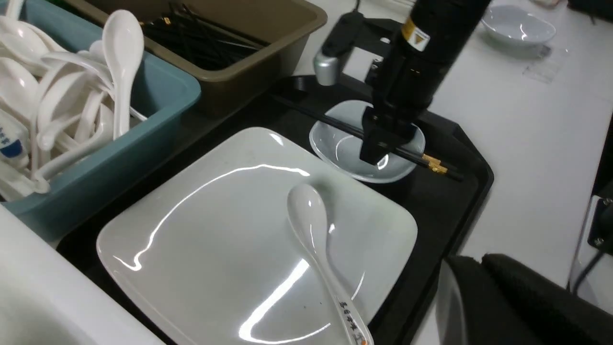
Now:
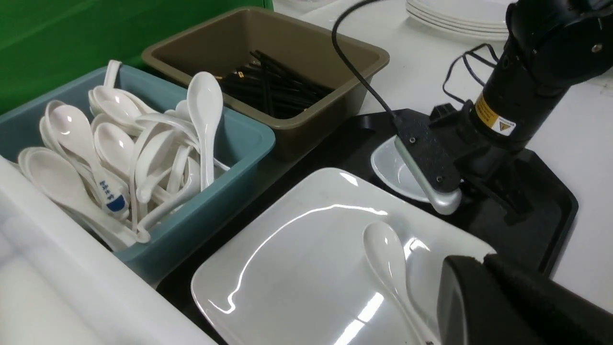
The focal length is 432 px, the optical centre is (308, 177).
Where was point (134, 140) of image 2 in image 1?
[38, 80]
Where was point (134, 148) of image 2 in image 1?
[38, 89]
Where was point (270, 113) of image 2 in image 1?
[197, 63]
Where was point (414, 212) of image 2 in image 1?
[341, 177]
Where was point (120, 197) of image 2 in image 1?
[17, 142]
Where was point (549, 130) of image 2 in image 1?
[473, 105]
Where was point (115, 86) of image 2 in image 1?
[19, 18]
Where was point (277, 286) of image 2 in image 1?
[194, 245]
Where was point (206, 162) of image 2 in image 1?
[121, 110]
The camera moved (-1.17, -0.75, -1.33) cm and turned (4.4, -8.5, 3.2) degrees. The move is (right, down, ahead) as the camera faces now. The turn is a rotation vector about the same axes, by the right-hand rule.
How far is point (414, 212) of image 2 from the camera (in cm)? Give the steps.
In image 1: (341, 177)
Lens distortion: small
Without the rotation = (341, 177) rotated by (-4.4, 8.5, -3.2) degrees = (408, 207)
Disparity in x = 408 - 414 = -6 px, too small to triangulate
Depth ≈ 47.7 cm
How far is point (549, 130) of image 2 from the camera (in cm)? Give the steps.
In image 1: (473, 105)
Lens distortion: small
Without the rotation = (473, 105) rotated by (-4.4, 8.5, -3.2) degrees = (545, 123)
Disparity in y = 123 - 130 = -7 px, too small to triangulate
Depth ≈ 61.9 cm
